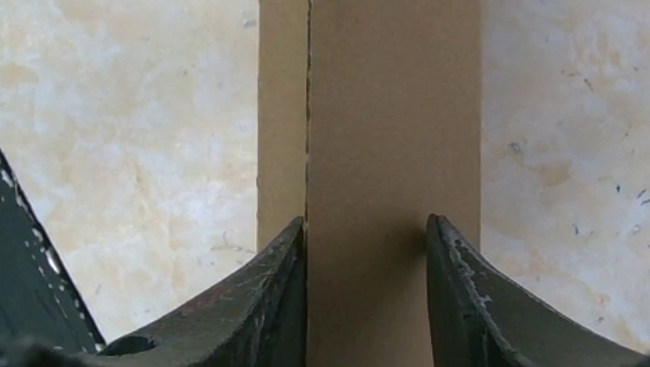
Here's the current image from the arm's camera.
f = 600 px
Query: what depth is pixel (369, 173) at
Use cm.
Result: 14.2 centimeters
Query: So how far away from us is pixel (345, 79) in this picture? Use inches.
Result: 5.4 inches
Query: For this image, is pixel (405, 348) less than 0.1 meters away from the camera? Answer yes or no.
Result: no
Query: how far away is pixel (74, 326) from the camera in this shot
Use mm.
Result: 372 millimeters
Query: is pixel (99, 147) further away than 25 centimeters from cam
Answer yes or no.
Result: yes
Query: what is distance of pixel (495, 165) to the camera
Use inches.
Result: 13.3 inches
